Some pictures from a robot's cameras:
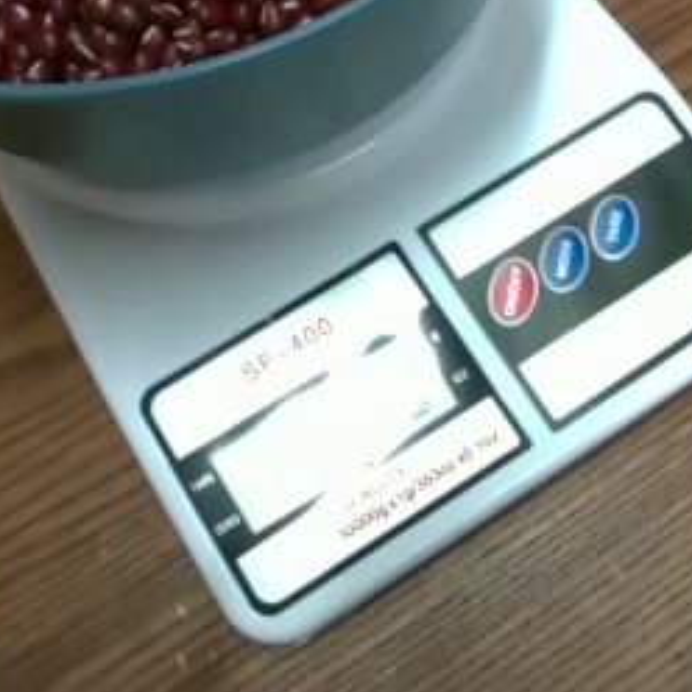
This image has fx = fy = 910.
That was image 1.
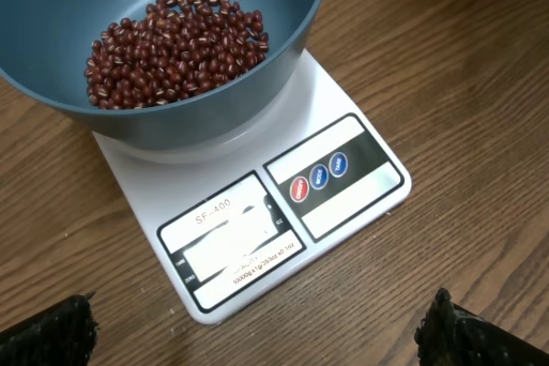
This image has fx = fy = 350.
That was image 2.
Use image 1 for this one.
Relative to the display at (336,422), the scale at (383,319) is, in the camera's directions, 1 cm right, 2 cm up and 1 cm forward.
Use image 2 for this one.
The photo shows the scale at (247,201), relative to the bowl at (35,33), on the right.
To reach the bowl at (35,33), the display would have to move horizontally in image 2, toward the left.
